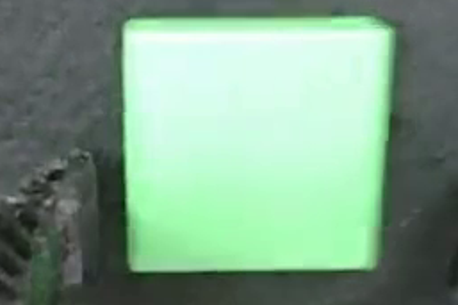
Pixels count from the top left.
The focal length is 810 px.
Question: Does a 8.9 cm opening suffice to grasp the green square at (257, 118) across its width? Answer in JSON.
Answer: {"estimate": true}

